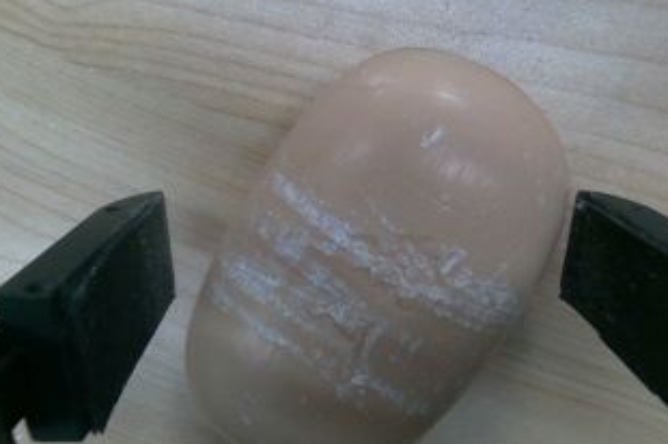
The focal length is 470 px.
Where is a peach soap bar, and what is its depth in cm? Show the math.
Location: (378, 261)
Opposite edges: (250, 196), (502, 337)
Span in pixels = √((502 - 250)² + (337 - 196)²) = 289 px
Real span ≈ 4.9 cm
Distance = focal length × real span / span in pixels = 470 × 4.9 / 289 = 8.0 cm
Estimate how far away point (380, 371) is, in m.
0.078
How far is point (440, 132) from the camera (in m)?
0.074
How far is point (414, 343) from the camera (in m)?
0.077
